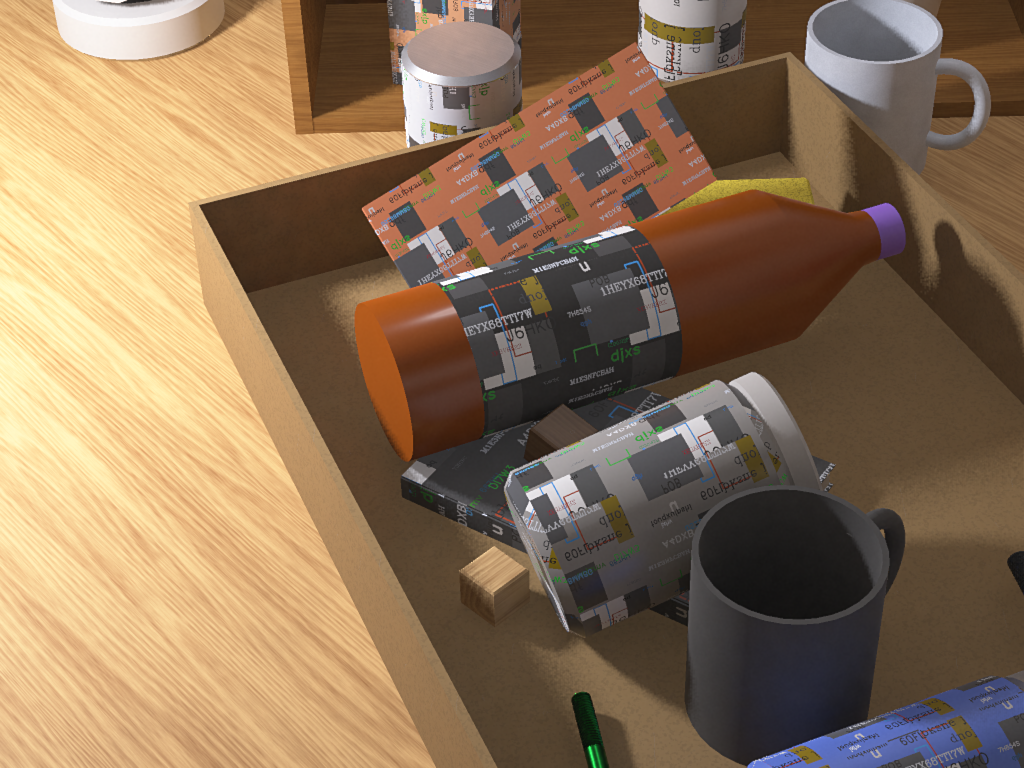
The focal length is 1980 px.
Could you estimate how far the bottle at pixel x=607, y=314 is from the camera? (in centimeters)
104.1
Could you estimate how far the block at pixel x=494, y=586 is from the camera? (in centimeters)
98.2
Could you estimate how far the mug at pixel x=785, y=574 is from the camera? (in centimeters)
95.7
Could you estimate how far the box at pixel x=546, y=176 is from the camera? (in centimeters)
112.9
